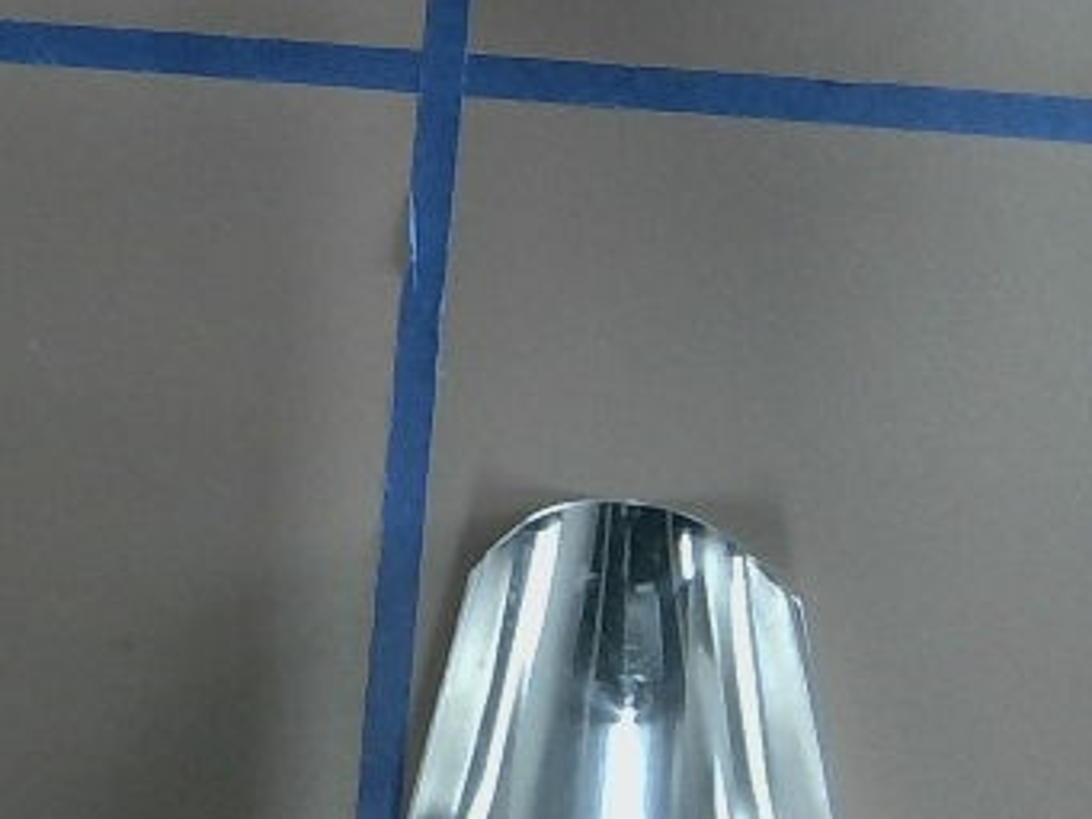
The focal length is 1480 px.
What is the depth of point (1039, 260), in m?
0.330
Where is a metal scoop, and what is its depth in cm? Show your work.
Location: (622, 807)
Endpoints: (427, 743), (814, 743)
Span in pixels = 814 − 427 = 387 px
Actual span ≈ 8.3 cm
Depth = focal length × actual span / span in pixels = 1480 × 8.3 / 387 = 31.7 cm
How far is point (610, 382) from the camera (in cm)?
33.8
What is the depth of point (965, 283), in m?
0.332
